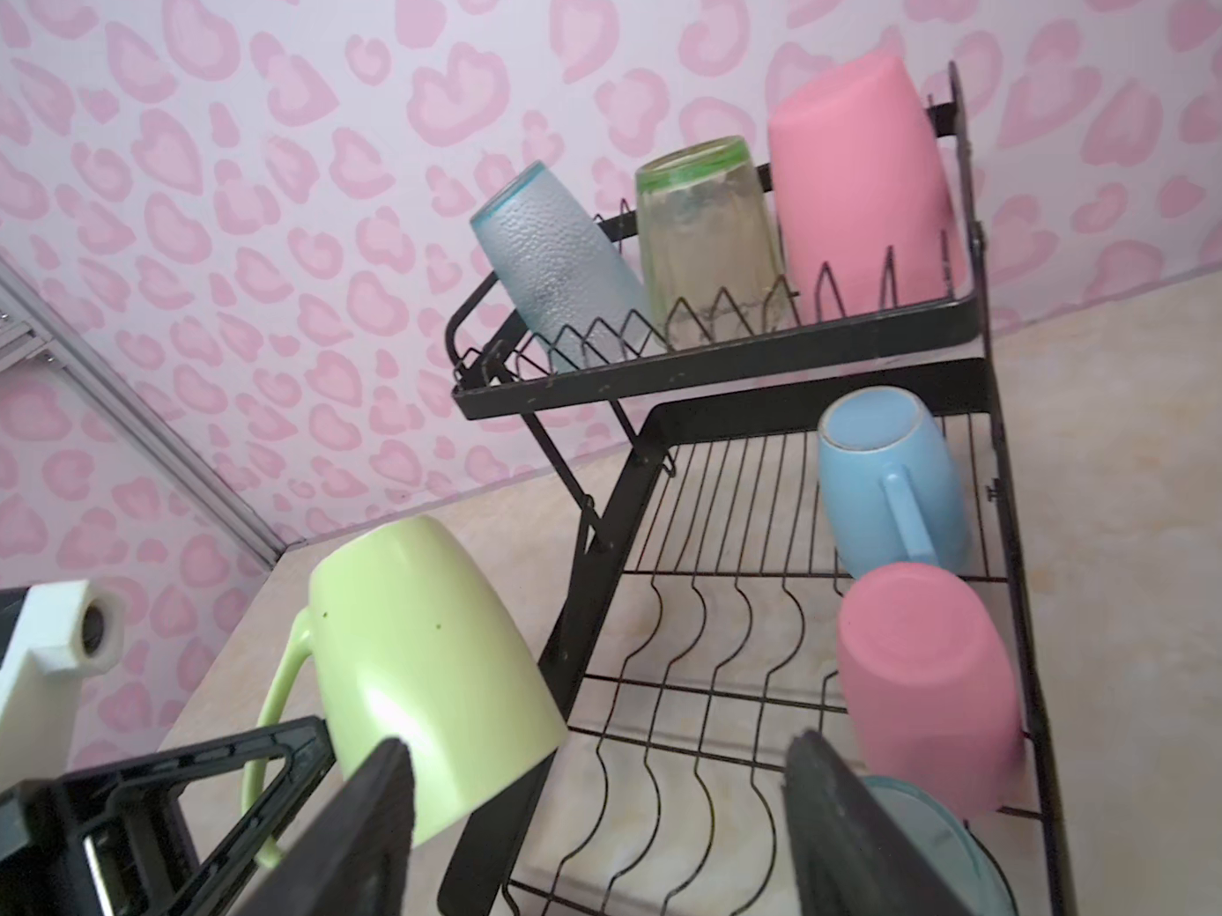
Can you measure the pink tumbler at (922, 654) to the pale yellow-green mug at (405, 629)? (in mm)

210mm

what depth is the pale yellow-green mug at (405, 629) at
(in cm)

21.8cm

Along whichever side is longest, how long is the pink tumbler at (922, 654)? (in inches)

4.7in

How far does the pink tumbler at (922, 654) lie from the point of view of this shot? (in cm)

24.7cm

